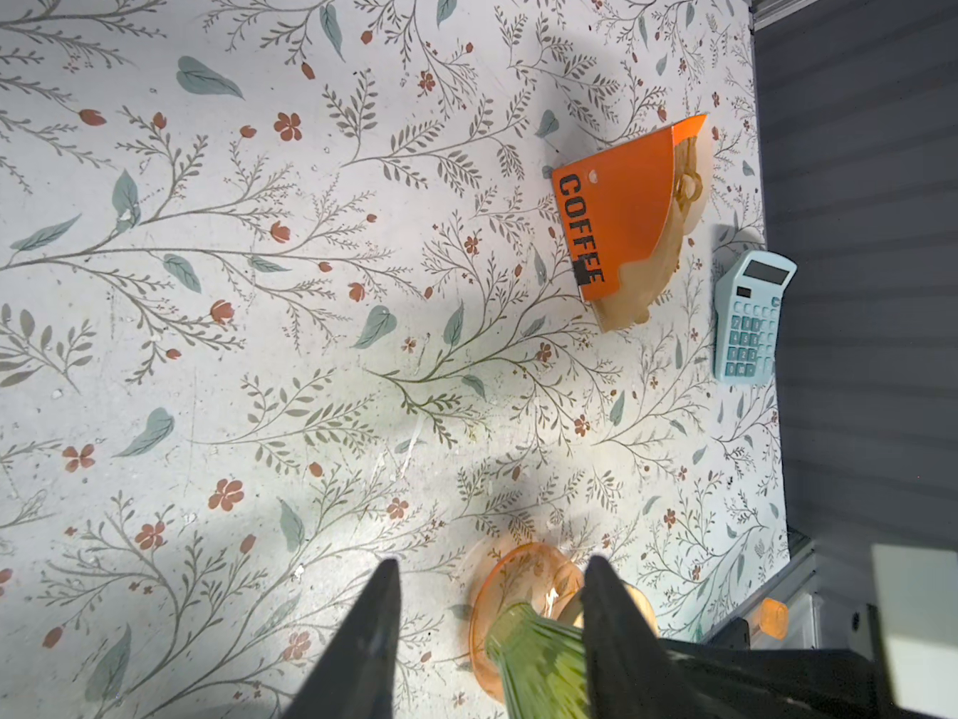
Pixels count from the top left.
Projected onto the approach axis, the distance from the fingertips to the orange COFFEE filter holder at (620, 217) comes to 11.9 inches.
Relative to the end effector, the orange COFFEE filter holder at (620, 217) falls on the right.
